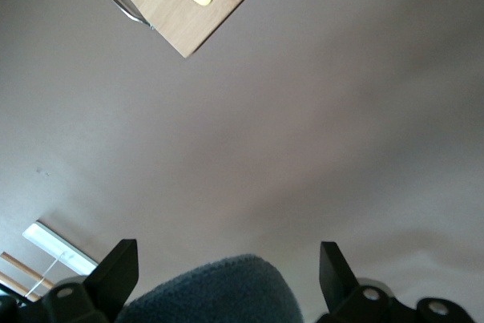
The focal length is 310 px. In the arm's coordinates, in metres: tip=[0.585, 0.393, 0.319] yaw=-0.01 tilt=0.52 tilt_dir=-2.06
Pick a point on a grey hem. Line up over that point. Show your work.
Grey hem: pixel (222, 293)
Going straight down, the gripper lands at: (300, 55)
Error right in the image: about -0.001 m
Error up in the image: about -0.018 m
Image right, in the arm's axes = (cos(yaw), sin(yaw)) = (cos(-0.01), sin(-0.01)) = (1.000, -0.010)
Image up, in the arm's axes = (-sin(yaw), cos(yaw)) = (0.010, 1.000)
Move = error right * image right + error up * image up = -0.001 * (1.000, -0.010) + (-0.018) * (0.010, 1.000) = (-0.001, -0.018) m
New position = tip + move = (0.585, 0.393) + (-0.001, -0.018) = (0.584, 0.375) m
Distance to move = sqrt((-0.001)^2 + (-0.018)^2) = 0.018 m
Lined up already (within 0.02 m)? 0.018 < 0.02, so yes
